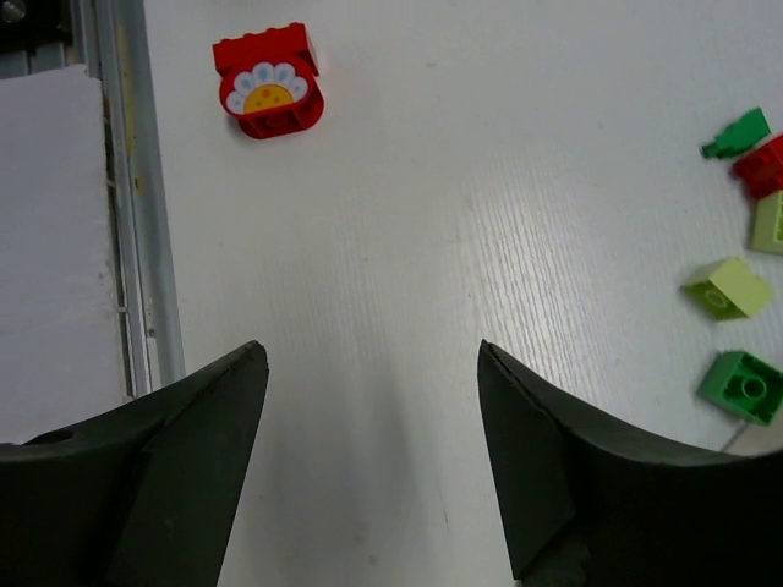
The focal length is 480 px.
From the look of it, the green lego located at 740,382 is 27 cm from the camera.
Projected onto the approach axis, the distance from the fingertips to the green brick located at 724,287 comes to 9 cm.
Lining my fingers up with the green brick located at 724,287 takes a sideways move of 19 cm right.
From the hand's current position, the green lego located at 740,382 is to the right.
